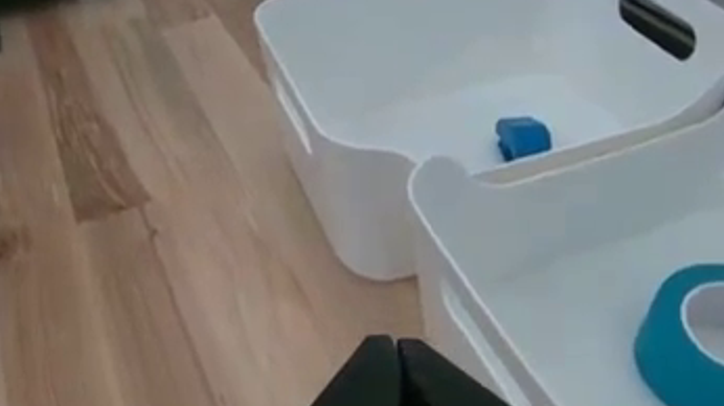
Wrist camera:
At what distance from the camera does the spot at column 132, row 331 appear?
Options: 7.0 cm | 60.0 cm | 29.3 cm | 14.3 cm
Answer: 29.3 cm
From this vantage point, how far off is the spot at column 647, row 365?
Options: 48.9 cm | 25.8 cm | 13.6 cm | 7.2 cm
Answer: 25.8 cm
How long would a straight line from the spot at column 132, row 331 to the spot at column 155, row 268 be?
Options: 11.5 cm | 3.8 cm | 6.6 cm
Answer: 3.8 cm
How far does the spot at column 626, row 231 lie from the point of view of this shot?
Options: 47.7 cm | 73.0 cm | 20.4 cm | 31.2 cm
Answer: 31.2 cm
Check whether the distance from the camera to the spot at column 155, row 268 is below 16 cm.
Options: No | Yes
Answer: No
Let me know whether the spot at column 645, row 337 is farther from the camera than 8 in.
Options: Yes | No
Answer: Yes
